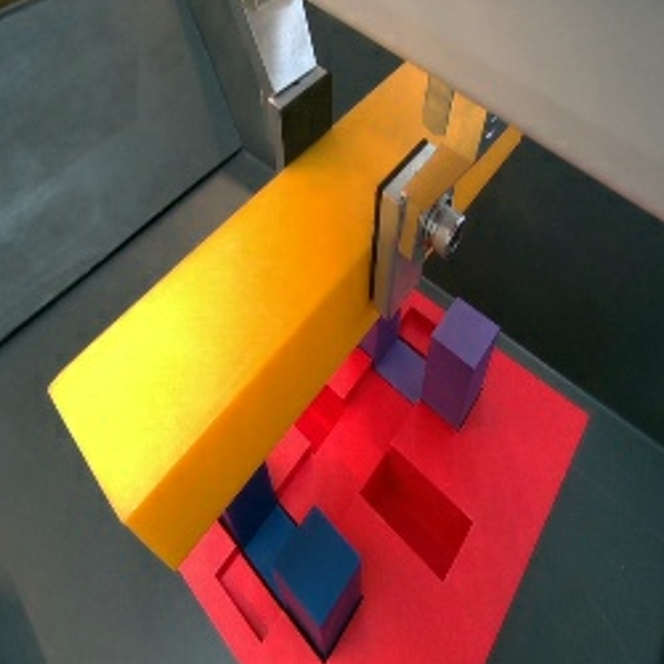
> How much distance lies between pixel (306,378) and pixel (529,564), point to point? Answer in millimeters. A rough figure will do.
about 250 millimeters
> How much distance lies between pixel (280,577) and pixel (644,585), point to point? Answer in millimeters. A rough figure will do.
about 255 millimeters
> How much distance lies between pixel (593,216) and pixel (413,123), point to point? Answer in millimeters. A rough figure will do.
about 209 millimeters
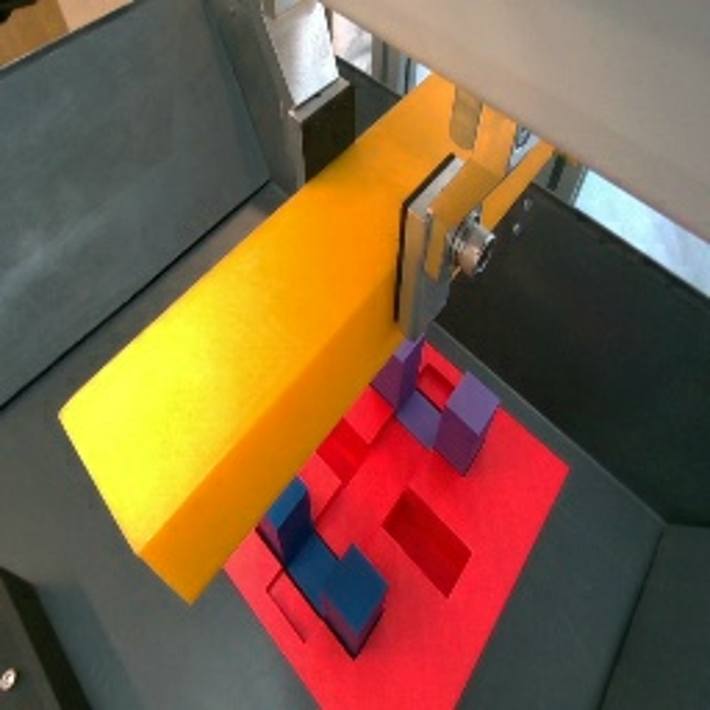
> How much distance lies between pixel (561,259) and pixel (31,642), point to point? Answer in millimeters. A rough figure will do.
about 459 millimeters
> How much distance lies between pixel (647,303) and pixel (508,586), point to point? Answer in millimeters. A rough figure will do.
about 190 millimeters
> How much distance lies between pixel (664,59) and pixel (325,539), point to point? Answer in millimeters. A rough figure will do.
about 327 millimeters
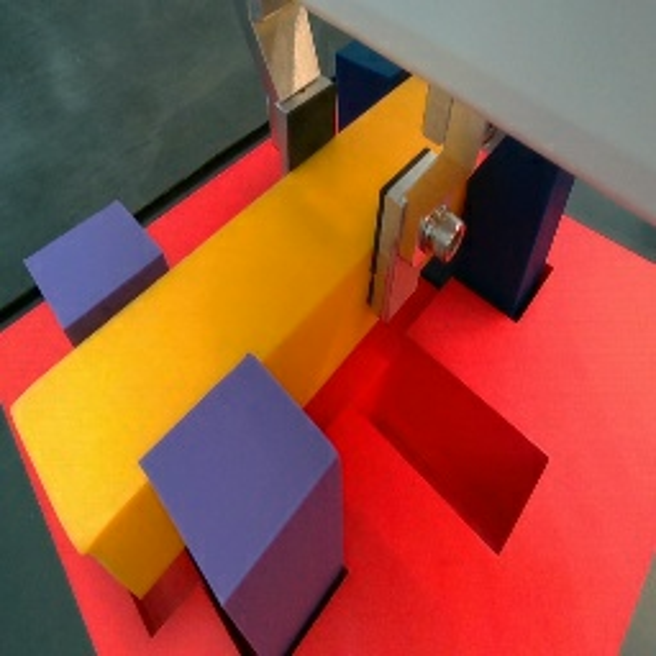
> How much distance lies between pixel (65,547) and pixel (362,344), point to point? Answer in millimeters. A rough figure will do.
about 122 millimeters
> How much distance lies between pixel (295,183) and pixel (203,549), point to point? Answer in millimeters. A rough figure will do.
about 90 millimeters
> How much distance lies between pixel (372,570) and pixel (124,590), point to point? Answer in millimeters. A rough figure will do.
about 76 millimeters
